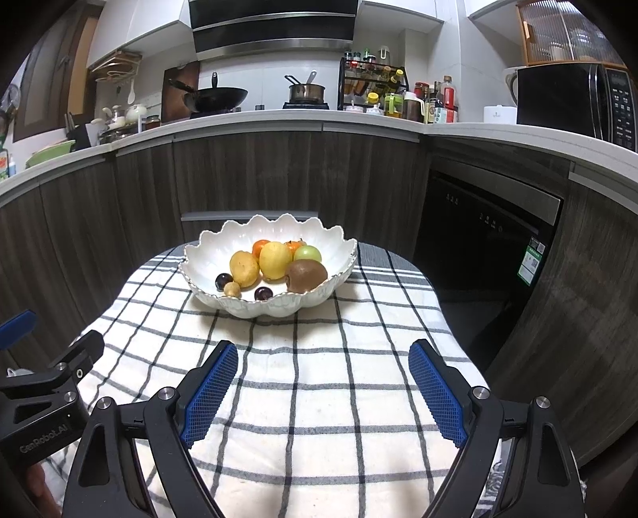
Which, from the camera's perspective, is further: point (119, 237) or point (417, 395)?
point (119, 237)

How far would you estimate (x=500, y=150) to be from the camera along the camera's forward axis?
1.279ft

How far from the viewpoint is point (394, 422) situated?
203mm

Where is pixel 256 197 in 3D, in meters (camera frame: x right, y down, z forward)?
(-0.251, -0.290, 0.872)

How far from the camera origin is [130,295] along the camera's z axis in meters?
0.341

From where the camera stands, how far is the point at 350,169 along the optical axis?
82.1cm

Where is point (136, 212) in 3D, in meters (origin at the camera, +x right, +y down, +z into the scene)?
(-0.850, -0.283, 0.863)

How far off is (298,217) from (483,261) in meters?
0.655

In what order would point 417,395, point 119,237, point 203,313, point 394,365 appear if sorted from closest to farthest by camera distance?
point 417,395 < point 394,365 < point 203,313 < point 119,237

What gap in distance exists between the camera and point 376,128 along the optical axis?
738mm

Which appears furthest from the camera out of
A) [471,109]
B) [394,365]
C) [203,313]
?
[471,109]

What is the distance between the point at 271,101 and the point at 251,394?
142.4cm

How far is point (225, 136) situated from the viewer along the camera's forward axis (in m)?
0.739

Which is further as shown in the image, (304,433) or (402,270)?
(402,270)

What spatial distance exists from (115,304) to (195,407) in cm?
40.7

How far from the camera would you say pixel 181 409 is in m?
0.061

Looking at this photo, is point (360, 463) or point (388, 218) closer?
point (360, 463)

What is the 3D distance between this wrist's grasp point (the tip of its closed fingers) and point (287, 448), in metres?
0.132

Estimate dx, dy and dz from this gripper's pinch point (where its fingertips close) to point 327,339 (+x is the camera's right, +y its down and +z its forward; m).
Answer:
(0.004, 0.047, 0.177)

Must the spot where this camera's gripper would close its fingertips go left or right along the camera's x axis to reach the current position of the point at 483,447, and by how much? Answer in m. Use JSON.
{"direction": "right", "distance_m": 0.042}

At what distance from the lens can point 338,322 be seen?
334 millimetres

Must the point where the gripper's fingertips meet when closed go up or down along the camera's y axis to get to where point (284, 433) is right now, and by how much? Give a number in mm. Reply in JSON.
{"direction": "down", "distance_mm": 110}

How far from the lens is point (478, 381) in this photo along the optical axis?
237 mm

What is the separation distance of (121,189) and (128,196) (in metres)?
0.061

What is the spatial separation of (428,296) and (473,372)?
166mm

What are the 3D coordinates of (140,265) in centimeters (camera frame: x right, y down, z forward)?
(-93.9, -4.5, 101.0)

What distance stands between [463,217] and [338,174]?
18.00 inches
